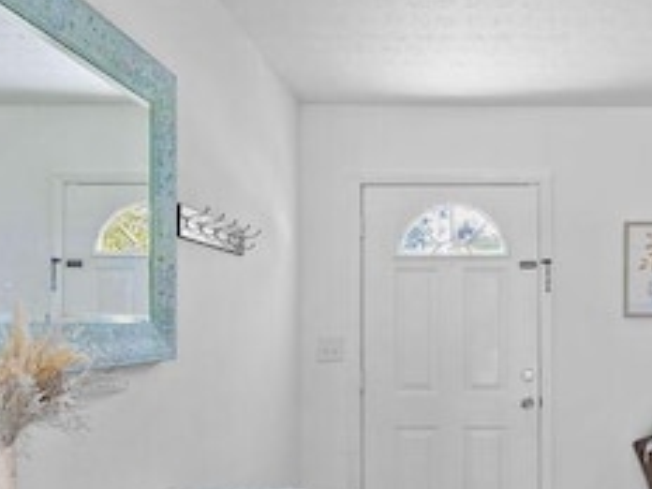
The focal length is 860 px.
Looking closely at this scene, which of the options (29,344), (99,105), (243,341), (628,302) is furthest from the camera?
(628,302)

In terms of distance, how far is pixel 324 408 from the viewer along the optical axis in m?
4.52

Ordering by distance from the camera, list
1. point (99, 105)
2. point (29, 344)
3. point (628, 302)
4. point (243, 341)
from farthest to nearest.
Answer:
point (628, 302), point (243, 341), point (99, 105), point (29, 344)

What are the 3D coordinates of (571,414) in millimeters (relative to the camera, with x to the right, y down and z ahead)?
(1294, 892, 4280)

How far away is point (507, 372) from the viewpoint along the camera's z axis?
172 inches

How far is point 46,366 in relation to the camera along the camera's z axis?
1.50 metres

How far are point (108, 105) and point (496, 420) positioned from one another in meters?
2.85

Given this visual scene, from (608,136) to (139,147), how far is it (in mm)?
2835

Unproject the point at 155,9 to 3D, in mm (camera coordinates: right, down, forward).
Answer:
(-447, -645, 2639)

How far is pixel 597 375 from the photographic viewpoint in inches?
168

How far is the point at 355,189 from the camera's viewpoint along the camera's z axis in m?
4.60

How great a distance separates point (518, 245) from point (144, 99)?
252 centimetres

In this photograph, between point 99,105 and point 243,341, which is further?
point 243,341

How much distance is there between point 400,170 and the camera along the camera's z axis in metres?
4.57

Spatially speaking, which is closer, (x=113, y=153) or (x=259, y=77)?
(x=113, y=153)

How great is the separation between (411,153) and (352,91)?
459 millimetres

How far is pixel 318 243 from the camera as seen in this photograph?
4.61 m

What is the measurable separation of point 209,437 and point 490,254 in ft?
6.69

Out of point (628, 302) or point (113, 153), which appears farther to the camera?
point (628, 302)

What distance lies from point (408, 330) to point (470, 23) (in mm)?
1763

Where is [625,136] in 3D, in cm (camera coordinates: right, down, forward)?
(159, -58, 440)

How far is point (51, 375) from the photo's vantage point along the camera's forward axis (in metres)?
1.51

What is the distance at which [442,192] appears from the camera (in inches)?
178
